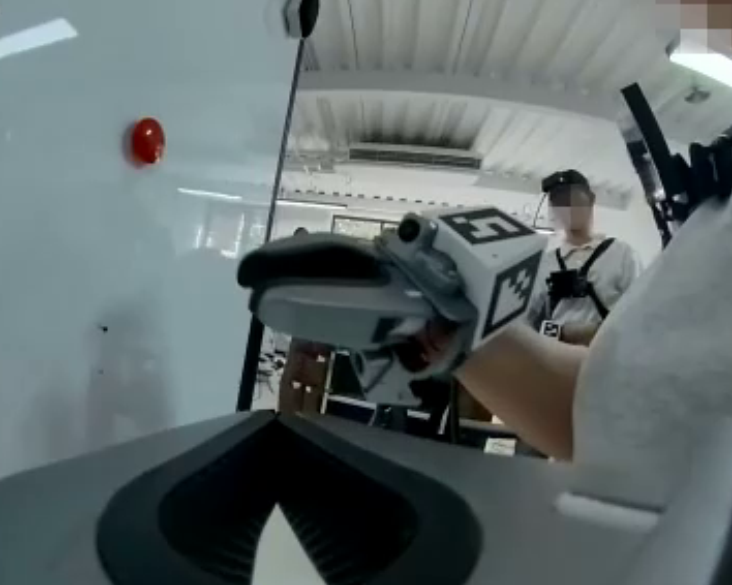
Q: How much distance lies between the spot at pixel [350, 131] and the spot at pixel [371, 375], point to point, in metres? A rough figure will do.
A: ~3.56 m
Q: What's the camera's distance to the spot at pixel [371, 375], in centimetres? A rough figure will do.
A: ~23 cm
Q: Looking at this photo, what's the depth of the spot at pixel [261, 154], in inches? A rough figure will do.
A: ~15 in
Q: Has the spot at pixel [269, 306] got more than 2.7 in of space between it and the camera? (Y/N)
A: Y
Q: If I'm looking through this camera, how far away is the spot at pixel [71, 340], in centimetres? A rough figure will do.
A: ~12 cm
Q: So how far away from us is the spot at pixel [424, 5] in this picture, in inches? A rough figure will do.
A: ~60 in
